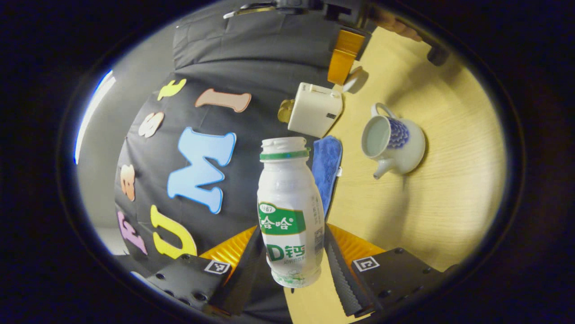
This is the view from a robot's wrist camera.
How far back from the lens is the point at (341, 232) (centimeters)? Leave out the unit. 11.0
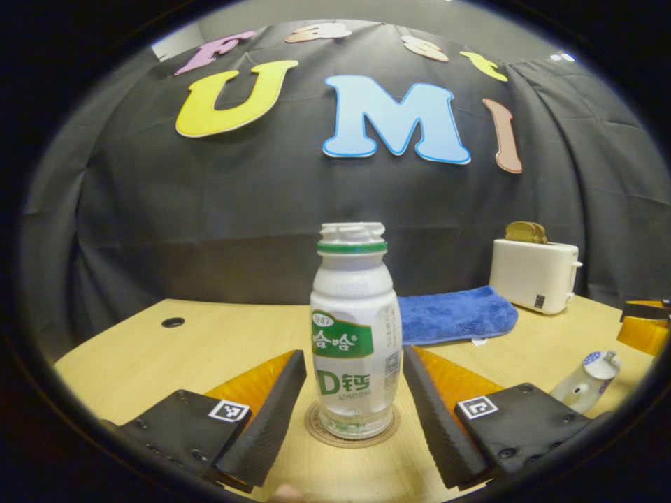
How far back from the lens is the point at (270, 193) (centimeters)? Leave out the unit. 47.5
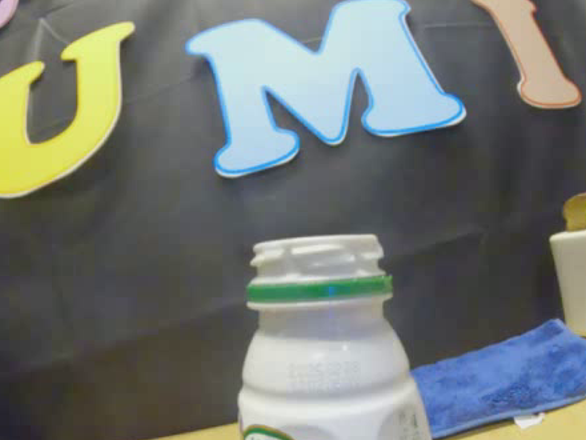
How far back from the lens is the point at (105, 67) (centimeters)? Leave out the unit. 67.3
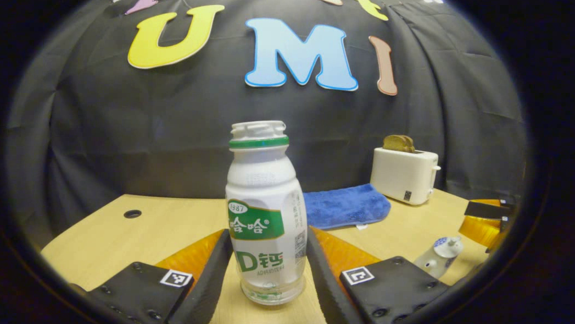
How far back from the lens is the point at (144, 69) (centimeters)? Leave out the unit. 35.2
